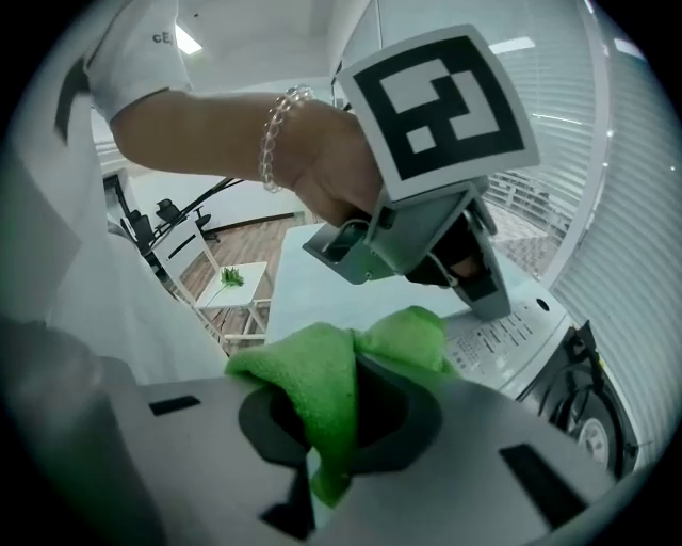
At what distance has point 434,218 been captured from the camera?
7.7 cm

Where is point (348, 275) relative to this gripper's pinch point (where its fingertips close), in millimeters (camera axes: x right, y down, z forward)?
(12, -51, 23)

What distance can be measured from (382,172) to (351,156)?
0.025 meters

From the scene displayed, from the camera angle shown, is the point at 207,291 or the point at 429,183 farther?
the point at 207,291

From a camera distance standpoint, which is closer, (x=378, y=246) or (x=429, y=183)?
(x=429, y=183)

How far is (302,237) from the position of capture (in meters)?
0.452

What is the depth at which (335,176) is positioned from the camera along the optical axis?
94 mm

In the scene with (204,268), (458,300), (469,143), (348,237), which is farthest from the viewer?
(204,268)

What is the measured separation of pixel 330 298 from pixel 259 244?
2.462m

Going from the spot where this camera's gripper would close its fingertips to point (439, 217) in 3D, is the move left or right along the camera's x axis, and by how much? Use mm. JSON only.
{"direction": "right", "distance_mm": 58}

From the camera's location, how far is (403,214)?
0.083 metres

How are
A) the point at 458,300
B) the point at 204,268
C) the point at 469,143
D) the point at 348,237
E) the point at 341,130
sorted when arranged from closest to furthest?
the point at 469,143
the point at 341,130
the point at 348,237
the point at 458,300
the point at 204,268

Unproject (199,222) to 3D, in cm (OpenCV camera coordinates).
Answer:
(-264.7, -92.9, 233.3)

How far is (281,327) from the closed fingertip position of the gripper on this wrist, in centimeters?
14.1

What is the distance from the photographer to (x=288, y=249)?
401 mm

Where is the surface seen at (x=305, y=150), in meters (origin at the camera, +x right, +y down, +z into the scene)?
(-0.025, -0.081, 0.091)

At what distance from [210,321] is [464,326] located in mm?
1226

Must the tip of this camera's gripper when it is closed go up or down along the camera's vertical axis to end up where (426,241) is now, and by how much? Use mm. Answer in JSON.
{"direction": "up", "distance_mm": 70}

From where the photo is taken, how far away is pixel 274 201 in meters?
2.822

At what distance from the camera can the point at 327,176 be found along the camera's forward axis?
9.6cm

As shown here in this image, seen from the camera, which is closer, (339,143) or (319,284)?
(339,143)

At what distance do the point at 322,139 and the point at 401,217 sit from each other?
6.9 cm

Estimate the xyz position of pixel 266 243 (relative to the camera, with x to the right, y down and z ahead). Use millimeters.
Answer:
(-1165, -443, 2314)

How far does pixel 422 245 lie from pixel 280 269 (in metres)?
0.307

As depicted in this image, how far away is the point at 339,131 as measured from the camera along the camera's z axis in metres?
0.078

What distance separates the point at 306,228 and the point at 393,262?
1.481ft

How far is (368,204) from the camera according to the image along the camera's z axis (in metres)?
0.096
